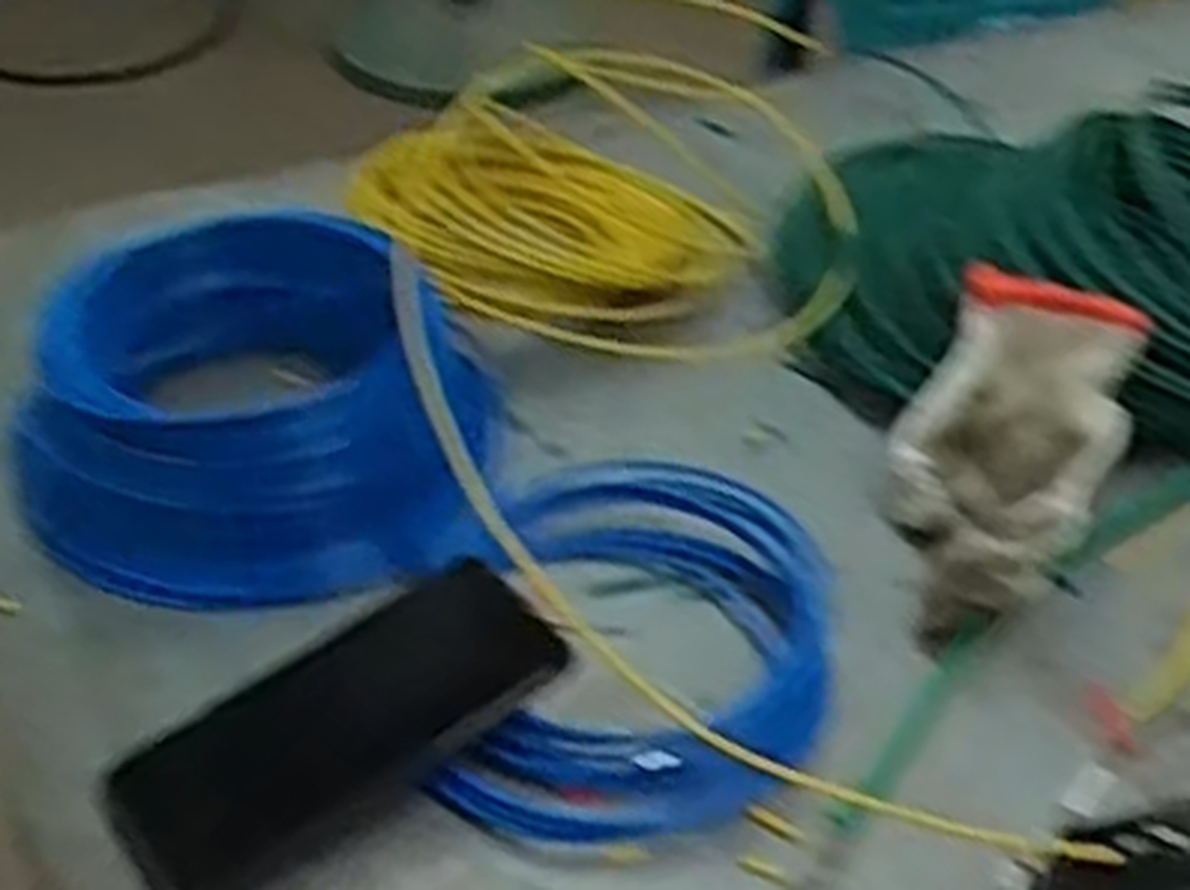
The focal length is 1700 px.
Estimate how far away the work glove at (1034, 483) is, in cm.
70.2
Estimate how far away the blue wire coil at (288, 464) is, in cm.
74.4
